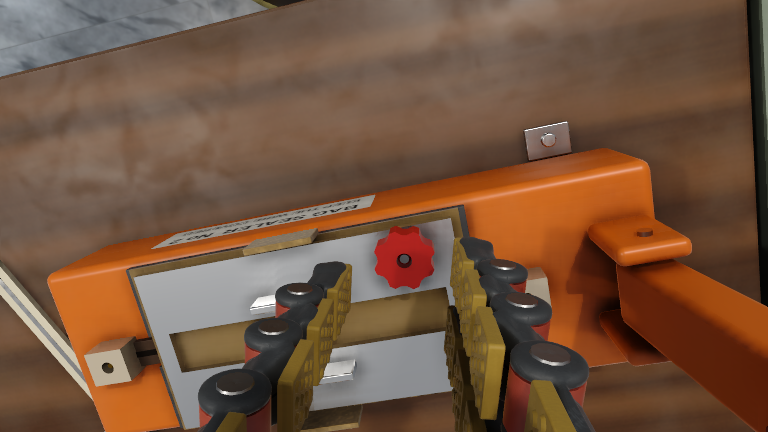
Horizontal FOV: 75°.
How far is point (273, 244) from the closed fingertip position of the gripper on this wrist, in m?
0.08

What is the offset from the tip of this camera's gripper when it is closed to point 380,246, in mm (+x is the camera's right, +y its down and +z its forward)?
(-6, -19, 51)

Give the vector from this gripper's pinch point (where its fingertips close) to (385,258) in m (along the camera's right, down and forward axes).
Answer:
(-0.004, -0.014, 0.052)

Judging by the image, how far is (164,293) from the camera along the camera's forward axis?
247mm

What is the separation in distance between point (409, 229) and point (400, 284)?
0.02m

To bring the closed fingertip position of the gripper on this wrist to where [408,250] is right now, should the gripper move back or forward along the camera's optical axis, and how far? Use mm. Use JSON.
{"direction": "forward", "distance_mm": 50}

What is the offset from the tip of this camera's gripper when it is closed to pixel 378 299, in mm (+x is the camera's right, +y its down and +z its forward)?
(-7, 8, 77)

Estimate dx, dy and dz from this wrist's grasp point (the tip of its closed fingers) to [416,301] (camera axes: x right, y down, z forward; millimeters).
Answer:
(11, 9, 76)

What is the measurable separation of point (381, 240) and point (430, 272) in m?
0.03

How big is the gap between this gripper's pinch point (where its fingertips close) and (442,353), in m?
0.09

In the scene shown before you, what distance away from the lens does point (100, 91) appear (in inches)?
11.49

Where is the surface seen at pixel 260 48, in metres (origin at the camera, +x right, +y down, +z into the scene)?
(-0.068, -0.093, 0.279)

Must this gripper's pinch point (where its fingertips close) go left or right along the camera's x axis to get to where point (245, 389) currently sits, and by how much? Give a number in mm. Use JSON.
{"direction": "left", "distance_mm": 33}

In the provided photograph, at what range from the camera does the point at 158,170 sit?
0.30 m

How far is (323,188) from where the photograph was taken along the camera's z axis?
296 millimetres

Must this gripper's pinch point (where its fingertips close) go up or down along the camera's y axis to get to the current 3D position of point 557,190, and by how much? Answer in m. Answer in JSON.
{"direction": "up", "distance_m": 0.044}

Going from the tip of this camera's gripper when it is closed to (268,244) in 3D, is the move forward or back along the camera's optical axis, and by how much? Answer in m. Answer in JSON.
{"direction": "forward", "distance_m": 0.060}

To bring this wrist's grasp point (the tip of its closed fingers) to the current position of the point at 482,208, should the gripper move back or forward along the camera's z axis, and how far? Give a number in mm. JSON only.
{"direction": "forward", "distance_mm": 69}

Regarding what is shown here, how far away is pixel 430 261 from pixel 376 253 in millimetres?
23

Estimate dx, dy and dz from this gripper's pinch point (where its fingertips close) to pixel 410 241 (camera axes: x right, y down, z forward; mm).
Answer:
(7, -22, 49)
